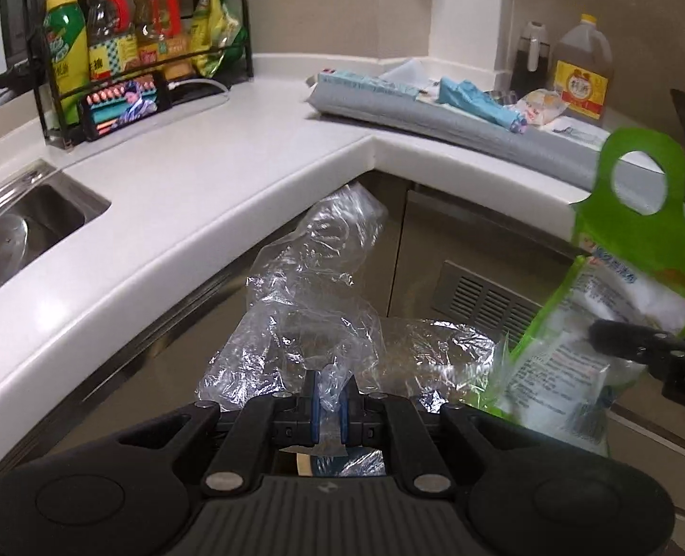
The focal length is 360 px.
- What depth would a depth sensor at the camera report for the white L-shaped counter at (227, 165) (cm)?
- 30.6 cm.
